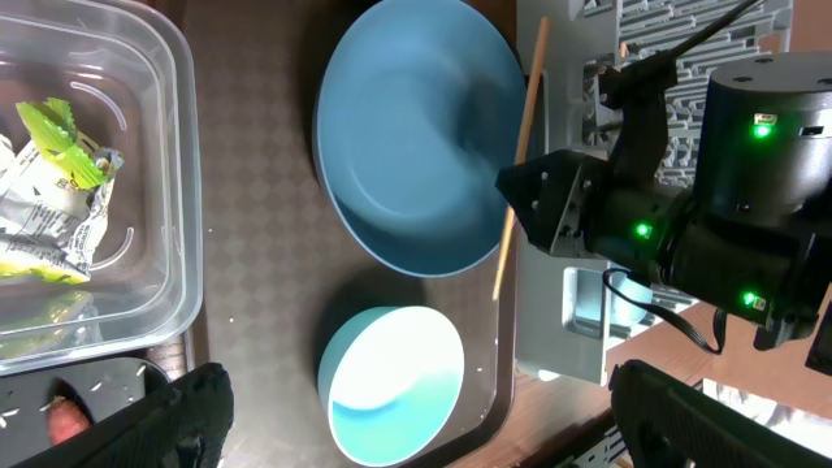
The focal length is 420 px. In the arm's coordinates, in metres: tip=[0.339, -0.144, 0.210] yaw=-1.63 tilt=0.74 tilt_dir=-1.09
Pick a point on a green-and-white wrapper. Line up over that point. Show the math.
Green-and-white wrapper: pixel (53, 182)
Going straight down, the gripper lands at: (205, 258)
Error right in the image ≈ -0.070 m
Error up in the image ≈ 0.045 m
Image right, in the arm's axes = (cos(yaw), sin(yaw)) = (cos(-1.63), sin(-1.63)) = (-0.059, -0.998)
Image up, in the arm's axes = (-sin(yaw), cos(yaw)) = (0.998, -0.059)
Move = error right · image right + error up · image up = -0.070 · (-0.059, -0.998) + 0.045 · (0.998, -0.059) = (0.049, 0.067) m
Goal = tip + move = (0.339, -0.144) + (0.049, 0.067) = (0.388, -0.077) m
Length of the move = √(0.049² + 0.067²) = 0.083 m
Lined up before the move (within 0.02 m)? 0.083 ≥ 0.02, so no
